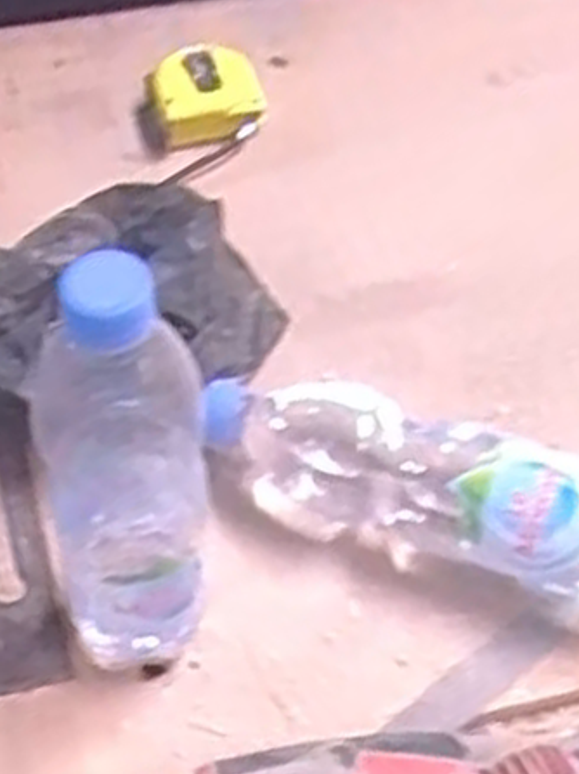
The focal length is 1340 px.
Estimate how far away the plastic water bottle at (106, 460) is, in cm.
55.5
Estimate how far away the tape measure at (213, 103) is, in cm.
84.5
